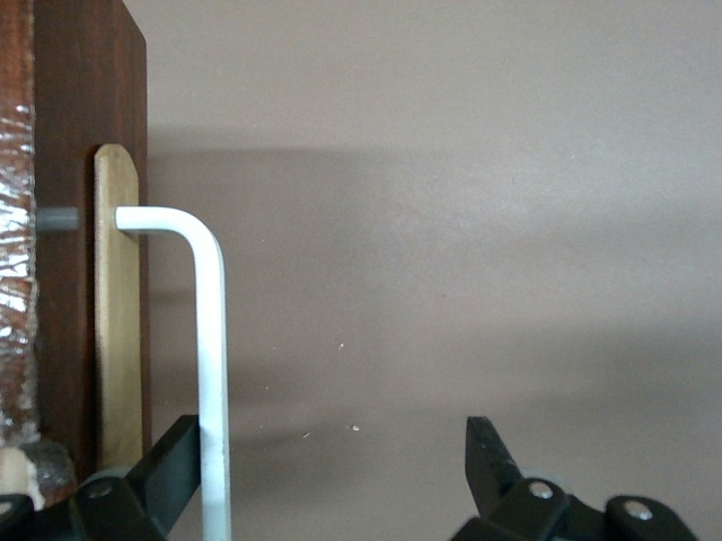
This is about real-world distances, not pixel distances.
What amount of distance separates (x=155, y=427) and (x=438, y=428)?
184mm

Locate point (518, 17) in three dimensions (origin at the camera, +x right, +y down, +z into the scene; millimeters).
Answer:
(111, -186, 312)

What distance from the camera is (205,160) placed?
0.288 metres

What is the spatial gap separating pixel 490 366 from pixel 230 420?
0.176 metres

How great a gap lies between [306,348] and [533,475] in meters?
0.176

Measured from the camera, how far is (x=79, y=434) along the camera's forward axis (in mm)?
128

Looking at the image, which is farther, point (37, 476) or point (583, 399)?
point (583, 399)

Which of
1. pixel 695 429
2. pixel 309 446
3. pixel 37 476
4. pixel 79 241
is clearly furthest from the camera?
pixel 695 429

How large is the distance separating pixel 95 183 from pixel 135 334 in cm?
5.2

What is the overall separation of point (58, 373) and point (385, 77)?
26.4cm

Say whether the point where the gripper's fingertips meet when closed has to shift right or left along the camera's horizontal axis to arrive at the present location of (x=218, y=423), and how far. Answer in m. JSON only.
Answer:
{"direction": "left", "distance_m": 0.036}

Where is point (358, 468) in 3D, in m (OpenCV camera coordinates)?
(-0.004, 0.127, 0.287)

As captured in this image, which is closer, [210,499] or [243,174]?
[210,499]

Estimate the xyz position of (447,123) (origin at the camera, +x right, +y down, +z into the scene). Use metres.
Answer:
(0.058, -0.106, 0.304)

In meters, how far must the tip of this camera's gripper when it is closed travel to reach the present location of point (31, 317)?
0.106

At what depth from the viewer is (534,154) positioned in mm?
308

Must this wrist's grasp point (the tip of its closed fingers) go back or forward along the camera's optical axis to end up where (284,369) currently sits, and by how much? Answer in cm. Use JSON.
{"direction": "forward", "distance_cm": 12.2}

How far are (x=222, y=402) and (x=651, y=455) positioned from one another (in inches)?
12.10

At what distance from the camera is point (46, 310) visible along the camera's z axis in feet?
0.388

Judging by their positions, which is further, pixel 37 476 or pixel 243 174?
pixel 243 174

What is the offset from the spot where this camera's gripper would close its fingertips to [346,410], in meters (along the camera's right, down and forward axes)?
(-0.001, 0.027, 0.124)

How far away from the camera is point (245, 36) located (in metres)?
0.295

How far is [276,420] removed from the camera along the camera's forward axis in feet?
0.933

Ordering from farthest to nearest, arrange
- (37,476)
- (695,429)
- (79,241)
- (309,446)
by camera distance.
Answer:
(695,429)
(309,446)
(79,241)
(37,476)

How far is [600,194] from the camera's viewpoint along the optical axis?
0.310 metres

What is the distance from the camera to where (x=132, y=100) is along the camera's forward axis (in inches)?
6.75

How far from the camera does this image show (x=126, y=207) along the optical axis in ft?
0.481
